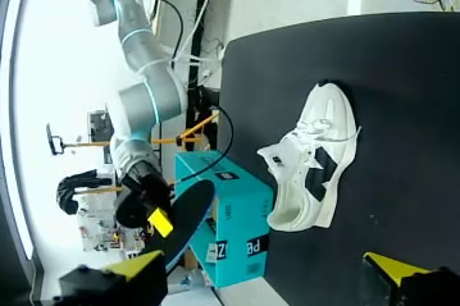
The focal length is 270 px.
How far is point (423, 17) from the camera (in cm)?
31.4
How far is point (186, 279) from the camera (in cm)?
313.3
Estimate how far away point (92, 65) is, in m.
2.55
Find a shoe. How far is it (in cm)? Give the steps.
Location: (313, 155)
Edges: (279, 229), (331, 84)
Span in pixels = sqrt((331 - 279)**2 + (229 - 84)**2) = 154 px
True span ~ 27.9 cm
Depth = focal length * true span / span in pixels = 270 * 27.9 / 154 = 48.9 cm
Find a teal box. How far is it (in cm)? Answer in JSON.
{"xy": [231, 242], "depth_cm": 66.2}
